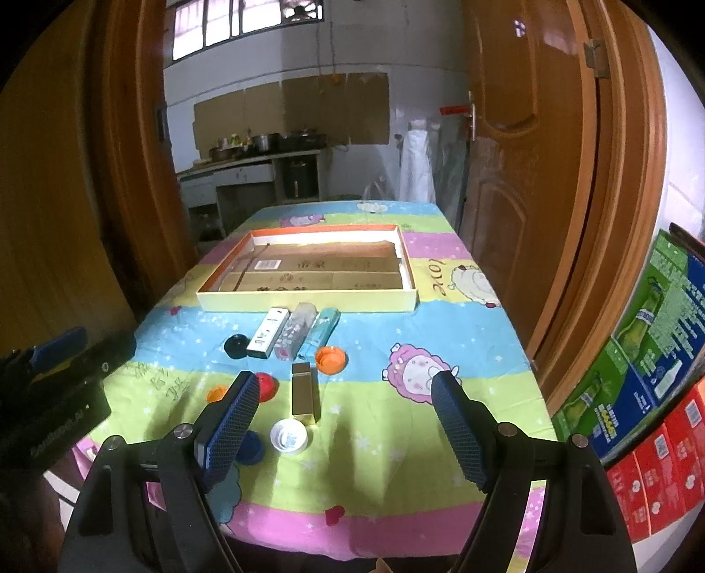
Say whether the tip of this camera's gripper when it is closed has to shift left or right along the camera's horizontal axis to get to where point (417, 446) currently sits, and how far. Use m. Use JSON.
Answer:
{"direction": "right", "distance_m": 0.056}

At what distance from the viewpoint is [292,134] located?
164.9cm

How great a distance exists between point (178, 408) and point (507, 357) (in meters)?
0.359

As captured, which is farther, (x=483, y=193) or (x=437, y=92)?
(x=437, y=92)

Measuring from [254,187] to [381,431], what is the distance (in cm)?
210.6

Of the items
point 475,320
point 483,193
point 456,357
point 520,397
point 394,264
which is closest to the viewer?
point 520,397

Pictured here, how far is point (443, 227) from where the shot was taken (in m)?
0.591

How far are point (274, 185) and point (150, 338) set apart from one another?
1.744 metres

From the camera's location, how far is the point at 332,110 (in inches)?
72.26

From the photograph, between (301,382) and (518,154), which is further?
(518,154)

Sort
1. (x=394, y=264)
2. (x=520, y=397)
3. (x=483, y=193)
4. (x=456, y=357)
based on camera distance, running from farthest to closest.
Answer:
(x=483, y=193) → (x=394, y=264) → (x=456, y=357) → (x=520, y=397)

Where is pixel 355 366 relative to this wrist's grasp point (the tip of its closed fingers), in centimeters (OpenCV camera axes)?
(0.7, 2.9, 14.2)

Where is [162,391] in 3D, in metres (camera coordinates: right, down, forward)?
(-0.206, 0.099, 0.240)

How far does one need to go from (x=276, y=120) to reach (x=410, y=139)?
4.131ft

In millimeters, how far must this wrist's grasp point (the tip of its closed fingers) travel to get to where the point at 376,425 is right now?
113

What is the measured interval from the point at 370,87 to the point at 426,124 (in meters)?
0.560

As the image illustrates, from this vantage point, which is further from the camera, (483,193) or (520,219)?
(483,193)

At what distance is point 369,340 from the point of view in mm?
300

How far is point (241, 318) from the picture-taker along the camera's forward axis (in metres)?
0.346

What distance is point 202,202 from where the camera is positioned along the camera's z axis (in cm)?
184.9

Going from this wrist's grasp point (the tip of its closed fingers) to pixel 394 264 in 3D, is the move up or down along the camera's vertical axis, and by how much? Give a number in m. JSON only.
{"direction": "up", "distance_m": 0.096}

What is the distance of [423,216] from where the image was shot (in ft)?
2.135

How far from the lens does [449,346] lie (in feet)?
0.937

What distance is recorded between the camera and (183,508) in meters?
0.043

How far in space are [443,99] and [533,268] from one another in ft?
6.402

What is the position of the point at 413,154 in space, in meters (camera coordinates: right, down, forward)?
(0.387, -0.869, 1.406)

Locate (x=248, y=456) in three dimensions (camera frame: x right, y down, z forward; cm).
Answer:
(-8.0, 12.5, 18.4)
